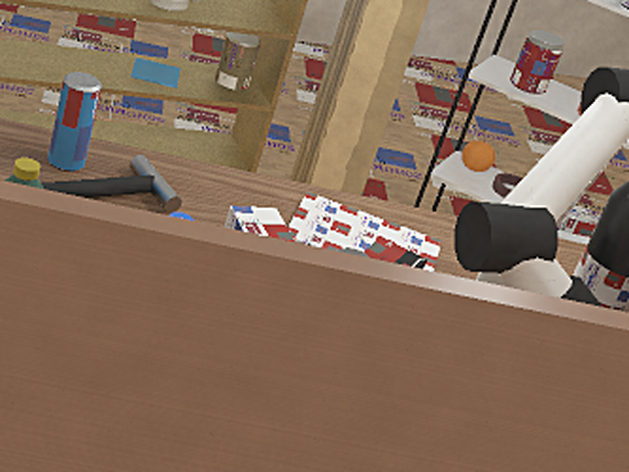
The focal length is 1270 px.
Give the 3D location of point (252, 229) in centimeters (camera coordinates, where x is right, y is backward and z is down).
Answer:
(-7.9, -160.9, -0.8)

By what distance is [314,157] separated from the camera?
9.171 feet

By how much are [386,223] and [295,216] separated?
0.139 m

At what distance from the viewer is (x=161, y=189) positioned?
1.728m

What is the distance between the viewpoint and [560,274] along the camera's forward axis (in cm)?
123.6

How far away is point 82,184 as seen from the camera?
1679mm

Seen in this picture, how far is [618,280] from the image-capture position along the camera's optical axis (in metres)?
1.605

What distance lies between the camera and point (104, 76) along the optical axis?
8.420 feet

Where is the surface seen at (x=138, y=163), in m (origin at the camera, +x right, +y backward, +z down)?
(-0.247, -1.772, -0.102)

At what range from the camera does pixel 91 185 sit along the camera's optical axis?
168.6cm

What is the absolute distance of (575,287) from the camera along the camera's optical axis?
4.044ft

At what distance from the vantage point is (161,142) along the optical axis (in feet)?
9.032

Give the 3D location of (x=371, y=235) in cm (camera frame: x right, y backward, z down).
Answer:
(7.8, -179.7, -0.2)
